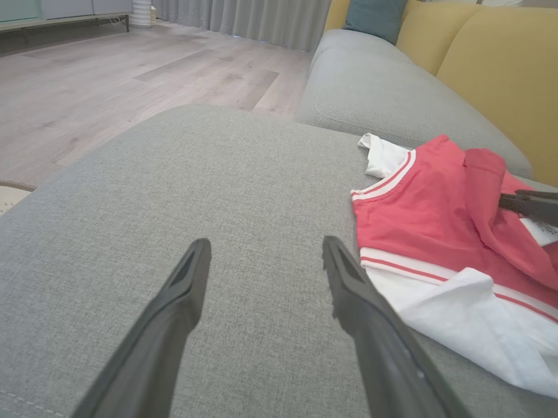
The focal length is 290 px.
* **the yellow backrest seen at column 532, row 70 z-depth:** 81.6 cm
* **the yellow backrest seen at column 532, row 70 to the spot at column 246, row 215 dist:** 101.7 cm
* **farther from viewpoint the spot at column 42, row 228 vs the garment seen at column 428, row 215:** the garment seen at column 428, row 215
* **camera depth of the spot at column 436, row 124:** 68.1 cm
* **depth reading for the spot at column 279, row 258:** 22.4 cm
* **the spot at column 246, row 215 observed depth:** 25.6 cm
